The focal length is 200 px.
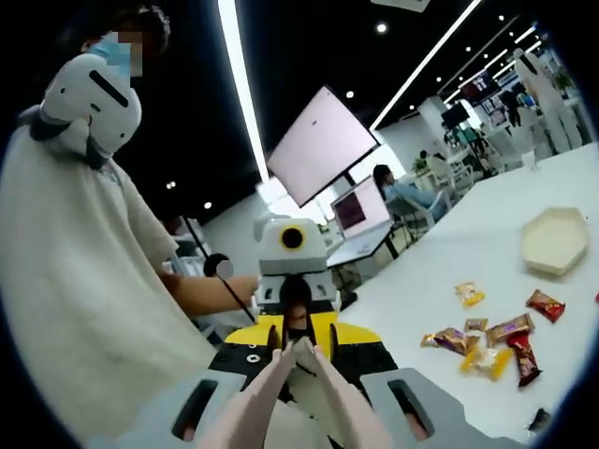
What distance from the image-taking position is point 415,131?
470.6 centimetres

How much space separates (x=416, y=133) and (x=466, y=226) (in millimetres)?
5820

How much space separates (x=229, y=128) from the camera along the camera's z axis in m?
2.642

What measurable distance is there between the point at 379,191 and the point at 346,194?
0.668 ft

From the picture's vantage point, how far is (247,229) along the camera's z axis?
470.0 cm

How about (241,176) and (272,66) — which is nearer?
(272,66)

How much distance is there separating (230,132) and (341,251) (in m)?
2.786

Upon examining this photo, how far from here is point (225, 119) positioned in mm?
2400

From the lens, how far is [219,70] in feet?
5.105

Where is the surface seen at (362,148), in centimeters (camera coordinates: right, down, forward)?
(23.9, -33.5, 72.2)

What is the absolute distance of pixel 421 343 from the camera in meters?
0.265

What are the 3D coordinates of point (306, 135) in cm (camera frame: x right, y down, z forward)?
(1.6, -45.5, 85.6)

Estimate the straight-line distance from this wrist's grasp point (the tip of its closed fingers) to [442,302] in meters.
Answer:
0.365

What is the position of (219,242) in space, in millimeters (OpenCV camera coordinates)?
(-2079, 276, 4620)

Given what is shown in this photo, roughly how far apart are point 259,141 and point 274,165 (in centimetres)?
196.3

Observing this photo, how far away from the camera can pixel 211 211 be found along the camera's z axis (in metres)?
4.630

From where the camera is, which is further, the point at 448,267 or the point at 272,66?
the point at 272,66

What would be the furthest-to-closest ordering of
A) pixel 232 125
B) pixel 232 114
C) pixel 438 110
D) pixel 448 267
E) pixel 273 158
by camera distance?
pixel 438 110, pixel 232 125, pixel 232 114, pixel 273 158, pixel 448 267

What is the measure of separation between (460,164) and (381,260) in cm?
235.0

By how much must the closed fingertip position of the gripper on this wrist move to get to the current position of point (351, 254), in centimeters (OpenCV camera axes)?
(19.2, 4.3, 68.7)

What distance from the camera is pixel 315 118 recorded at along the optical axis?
77.7 centimetres

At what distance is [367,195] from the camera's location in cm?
89.1

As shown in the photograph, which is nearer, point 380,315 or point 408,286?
point 380,315

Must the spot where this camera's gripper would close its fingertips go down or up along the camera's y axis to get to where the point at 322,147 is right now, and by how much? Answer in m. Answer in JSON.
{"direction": "up", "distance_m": 0.437}

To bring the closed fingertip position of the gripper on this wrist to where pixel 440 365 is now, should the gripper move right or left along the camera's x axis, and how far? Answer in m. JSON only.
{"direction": "right", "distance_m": 0.200}

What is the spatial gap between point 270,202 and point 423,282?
4.532 m

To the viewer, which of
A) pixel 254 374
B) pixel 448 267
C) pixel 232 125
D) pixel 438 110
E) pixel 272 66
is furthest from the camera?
pixel 438 110
